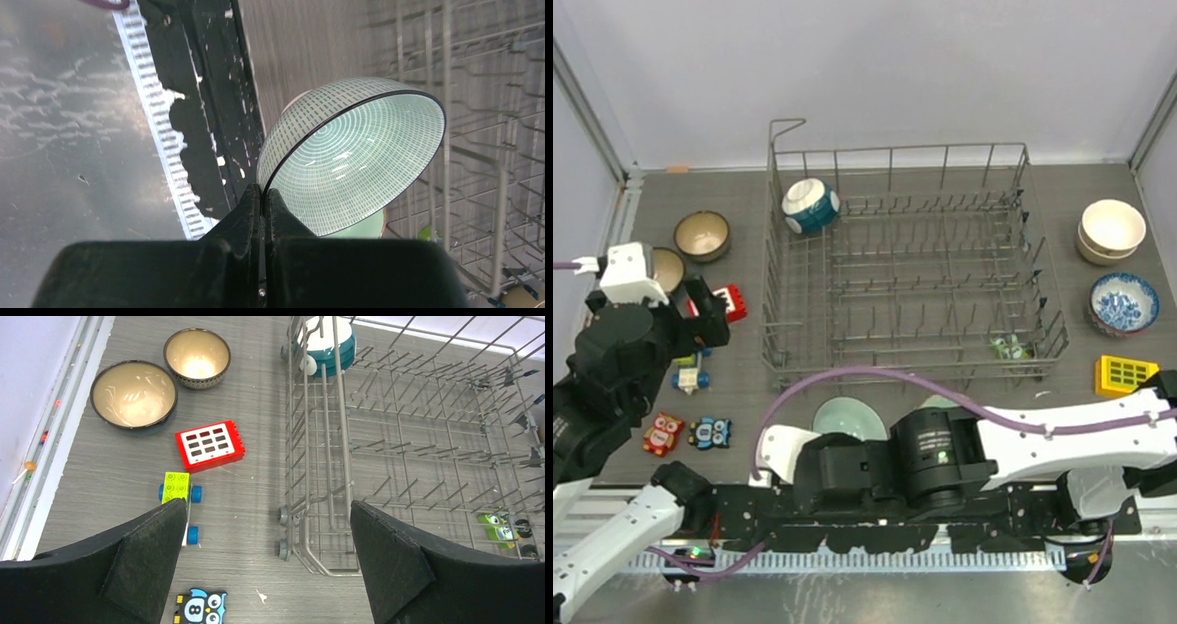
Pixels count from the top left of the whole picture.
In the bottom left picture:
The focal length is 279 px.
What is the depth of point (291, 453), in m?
0.48
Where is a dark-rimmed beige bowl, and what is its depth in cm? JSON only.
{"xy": [133, 394], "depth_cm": 44.9}
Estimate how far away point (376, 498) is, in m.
0.50
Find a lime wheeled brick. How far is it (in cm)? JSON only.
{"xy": [176, 489], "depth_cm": 37.7}
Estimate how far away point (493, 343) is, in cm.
64.1
